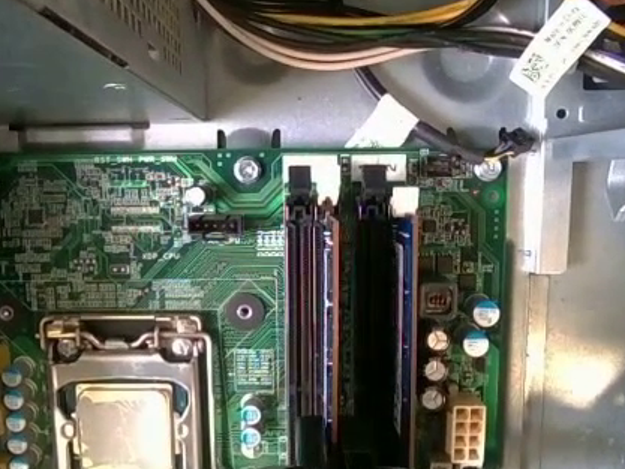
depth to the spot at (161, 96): 12.4 cm.
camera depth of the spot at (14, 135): 17.9 cm.
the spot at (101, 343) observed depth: 17.8 cm.
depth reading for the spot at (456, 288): 17.9 cm.
